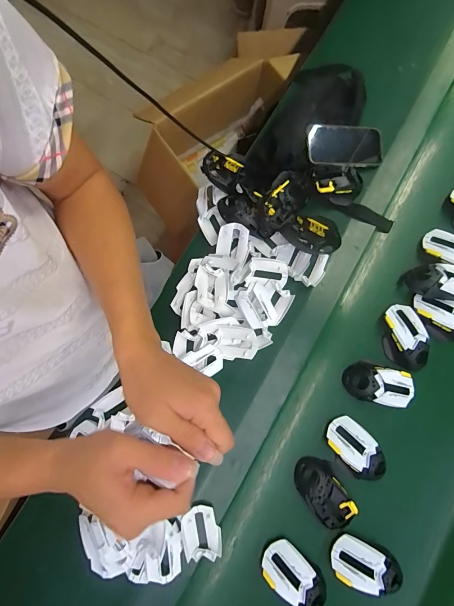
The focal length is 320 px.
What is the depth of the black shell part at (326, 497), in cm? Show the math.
Edges: (301, 457), (345, 527)
Real size across the view: about 13.9 cm
Size in pixels = sqrt((345 - 301)^2 + (527 - 457)^2) = 83 px
Distance from the camera = focal length * real size / size in pixels = 320 * 13.9 / 83 = 53.6 cm
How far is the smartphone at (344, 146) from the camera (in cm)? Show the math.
Edges: (305, 143), (381, 147)
Real size across the view: about 14.9 cm
Size in pixels = sqrt((381 - 305)^2 + (147 - 143)^2) = 76 px
Distance from the camera = focal length * real size / size in pixels = 320 * 14.9 / 76 = 62.7 cm
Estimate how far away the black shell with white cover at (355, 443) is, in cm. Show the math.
Edges: (332, 419), (381, 477)
Real size across the view: about 13.1 cm
Size in pixels = sqrt((381 - 332)^2 + (477 - 419)^2) = 76 px
Distance from the camera = focal length * real size / size in pixels = 320 * 13.1 / 76 = 55.2 cm
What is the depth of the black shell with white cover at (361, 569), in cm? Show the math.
Edges: (330, 551), (402, 583)
Real size across the view: about 12.6 cm
Size in pixels = sqrt((402 - 330)^2 + (583 - 551)^2) = 79 px
Distance from the camera = focal length * real size / size in pixels = 320 * 12.6 / 79 = 51.0 cm
